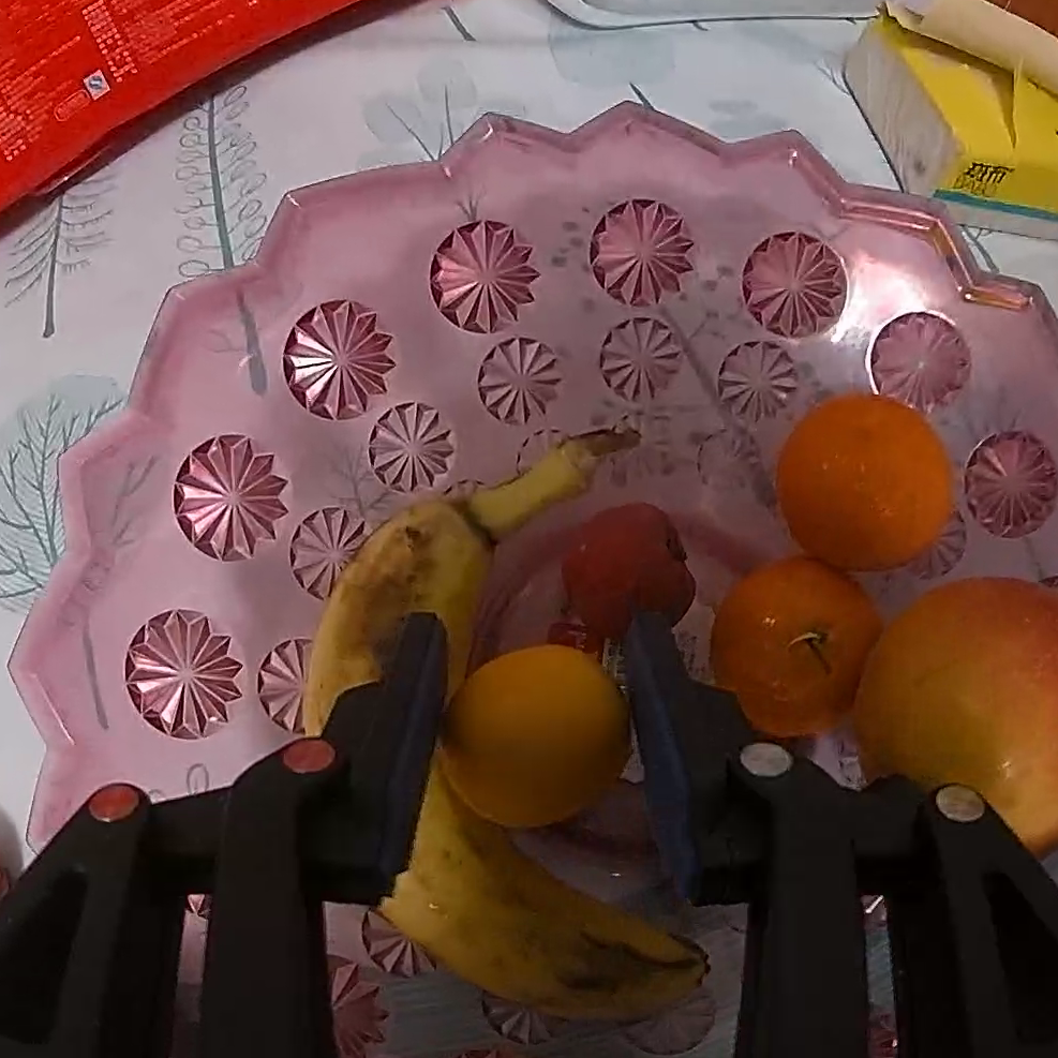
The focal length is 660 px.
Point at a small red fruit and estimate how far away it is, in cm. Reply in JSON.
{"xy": [628, 568], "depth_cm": 15.1}
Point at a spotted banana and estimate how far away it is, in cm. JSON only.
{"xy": [414, 590], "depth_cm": 14.0}
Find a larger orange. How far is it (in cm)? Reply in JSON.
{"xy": [864, 482], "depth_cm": 13.7}
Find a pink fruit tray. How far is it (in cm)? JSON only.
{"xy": [360, 214], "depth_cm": 15.0}
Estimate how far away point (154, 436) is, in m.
0.131
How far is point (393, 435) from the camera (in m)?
0.168
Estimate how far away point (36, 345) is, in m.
0.211
